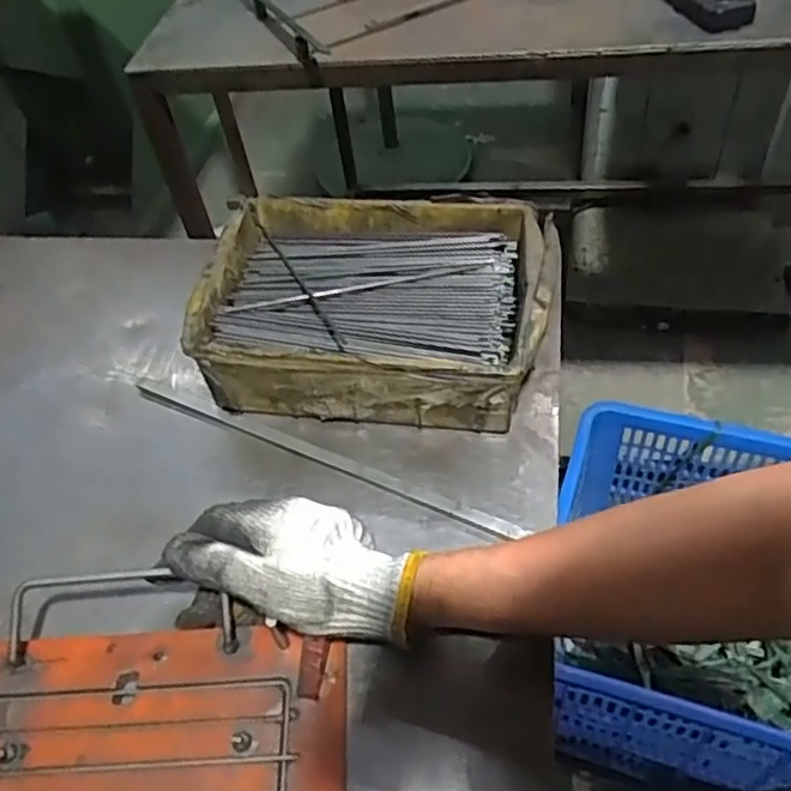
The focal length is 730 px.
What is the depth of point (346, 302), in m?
0.525
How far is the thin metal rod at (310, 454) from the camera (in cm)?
52.6
